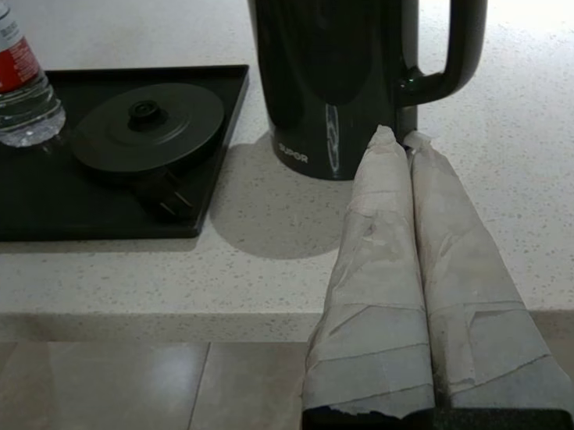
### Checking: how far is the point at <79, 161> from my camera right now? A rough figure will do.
47 centimeters

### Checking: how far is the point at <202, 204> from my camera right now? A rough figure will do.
42 centimeters

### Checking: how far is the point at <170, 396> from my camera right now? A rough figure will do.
129 centimeters

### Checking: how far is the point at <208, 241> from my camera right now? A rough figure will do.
41 centimeters

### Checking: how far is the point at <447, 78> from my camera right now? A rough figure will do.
33 centimeters

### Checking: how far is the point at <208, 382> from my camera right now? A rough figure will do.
129 centimeters

